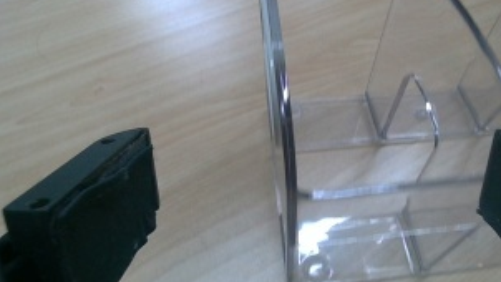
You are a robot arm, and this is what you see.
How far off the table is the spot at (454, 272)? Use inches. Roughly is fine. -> 0 inches
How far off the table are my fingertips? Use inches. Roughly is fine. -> 5 inches
